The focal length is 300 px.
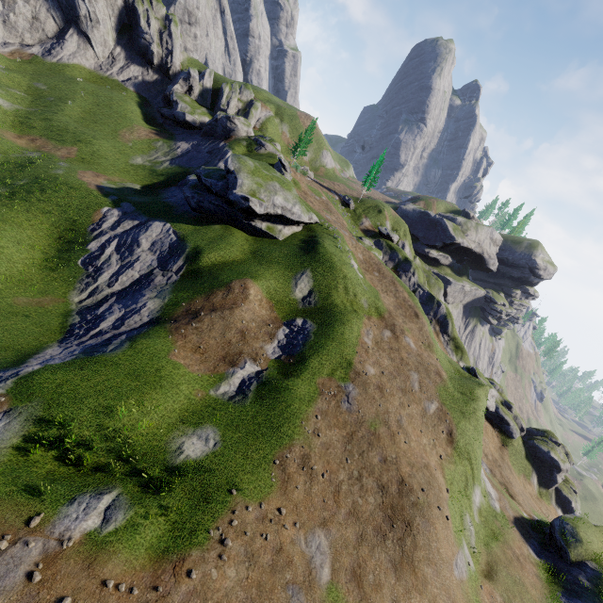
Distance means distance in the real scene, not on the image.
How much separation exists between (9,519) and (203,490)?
274 inches

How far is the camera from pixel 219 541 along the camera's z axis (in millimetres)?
12672

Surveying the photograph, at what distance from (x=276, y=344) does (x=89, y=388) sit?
12.9 metres

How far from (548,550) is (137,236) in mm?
47246

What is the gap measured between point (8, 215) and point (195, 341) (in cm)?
2503

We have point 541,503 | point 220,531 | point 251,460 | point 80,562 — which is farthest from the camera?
point 541,503

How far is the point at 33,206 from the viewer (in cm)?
3166

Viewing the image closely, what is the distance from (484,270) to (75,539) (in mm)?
83097

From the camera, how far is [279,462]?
16.8 meters

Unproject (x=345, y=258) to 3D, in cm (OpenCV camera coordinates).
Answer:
(515, -504, 3544)

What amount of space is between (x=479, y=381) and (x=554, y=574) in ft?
49.7

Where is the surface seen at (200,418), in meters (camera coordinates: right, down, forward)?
(-6.00, 6.95, 17.86)

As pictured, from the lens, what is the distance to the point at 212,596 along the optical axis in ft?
36.3

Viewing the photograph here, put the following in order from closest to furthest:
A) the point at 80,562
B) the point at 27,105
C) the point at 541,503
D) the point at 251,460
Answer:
the point at 80,562
the point at 251,460
the point at 541,503
the point at 27,105

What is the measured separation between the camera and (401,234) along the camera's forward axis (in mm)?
61594

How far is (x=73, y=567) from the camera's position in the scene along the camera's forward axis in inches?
408

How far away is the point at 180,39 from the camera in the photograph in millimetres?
62031

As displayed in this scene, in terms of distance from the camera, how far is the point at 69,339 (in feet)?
73.5

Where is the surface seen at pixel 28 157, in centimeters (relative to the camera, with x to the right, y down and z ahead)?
(-3288, -1732, 3634)

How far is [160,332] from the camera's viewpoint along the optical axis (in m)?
22.7

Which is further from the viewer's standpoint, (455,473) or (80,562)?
(455,473)

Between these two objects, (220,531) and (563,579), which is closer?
(220,531)

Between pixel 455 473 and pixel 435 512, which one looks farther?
pixel 455 473
